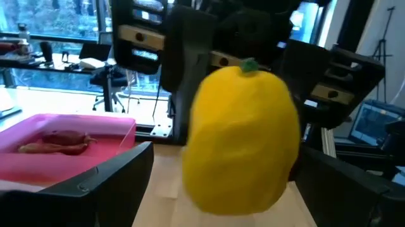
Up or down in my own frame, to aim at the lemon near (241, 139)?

up

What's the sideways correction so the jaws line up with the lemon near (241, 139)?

0.3 centimetres right

